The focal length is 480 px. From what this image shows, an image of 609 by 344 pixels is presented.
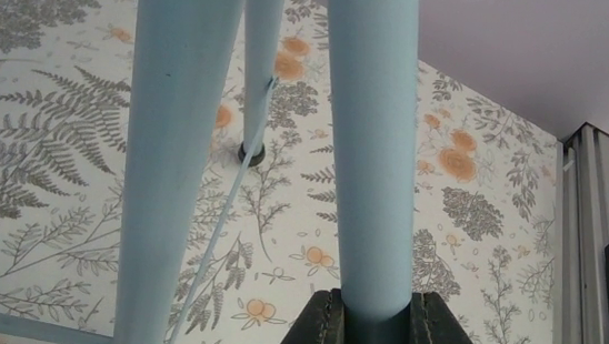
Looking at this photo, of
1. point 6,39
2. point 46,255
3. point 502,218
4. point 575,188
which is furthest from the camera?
point 575,188

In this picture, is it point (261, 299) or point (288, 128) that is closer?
point (261, 299)

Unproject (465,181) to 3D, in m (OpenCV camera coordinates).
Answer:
(0.152, 0.009, 0.441)

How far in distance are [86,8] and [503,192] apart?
0.418 metres

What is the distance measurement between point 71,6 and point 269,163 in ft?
0.749

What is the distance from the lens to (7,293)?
273 millimetres

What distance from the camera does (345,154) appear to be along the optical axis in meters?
0.074

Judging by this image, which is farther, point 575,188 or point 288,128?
point 575,188

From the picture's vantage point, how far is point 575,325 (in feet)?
1.205

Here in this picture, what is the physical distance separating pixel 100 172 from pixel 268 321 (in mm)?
148

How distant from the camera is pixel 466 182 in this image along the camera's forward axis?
0.442m

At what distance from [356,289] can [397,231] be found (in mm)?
13

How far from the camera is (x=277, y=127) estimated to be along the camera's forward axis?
16.31 inches

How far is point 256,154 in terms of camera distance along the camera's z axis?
1.247ft

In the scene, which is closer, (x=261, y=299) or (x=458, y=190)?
(x=261, y=299)

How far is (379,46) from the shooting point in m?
0.064

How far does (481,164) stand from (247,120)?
0.257 m

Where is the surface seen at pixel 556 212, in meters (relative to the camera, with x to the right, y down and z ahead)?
(0.253, 0.042, 0.458)

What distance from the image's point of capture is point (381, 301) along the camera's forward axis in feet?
0.272

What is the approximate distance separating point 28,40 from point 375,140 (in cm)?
40.6

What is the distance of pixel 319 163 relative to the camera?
0.401 meters

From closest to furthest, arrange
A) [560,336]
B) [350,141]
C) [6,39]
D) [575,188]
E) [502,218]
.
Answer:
[350,141] < [560,336] < [6,39] < [502,218] < [575,188]

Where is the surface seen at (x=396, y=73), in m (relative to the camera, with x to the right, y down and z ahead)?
(0.013, -0.014, 0.066)
